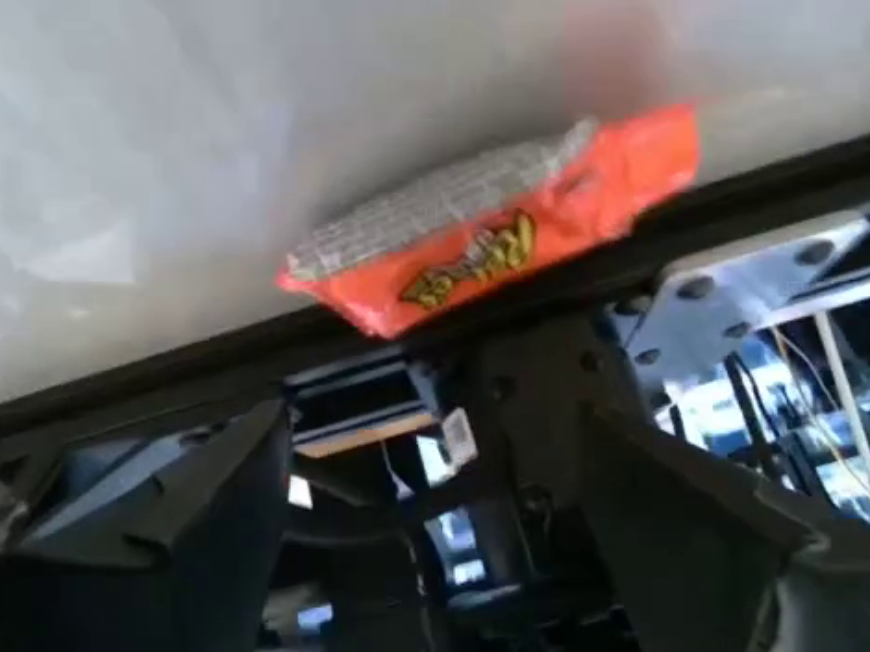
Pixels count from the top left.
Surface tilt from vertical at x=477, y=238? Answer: 83 degrees
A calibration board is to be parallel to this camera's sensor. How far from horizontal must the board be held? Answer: 66 degrees
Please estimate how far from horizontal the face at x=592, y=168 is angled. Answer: 25 degrees
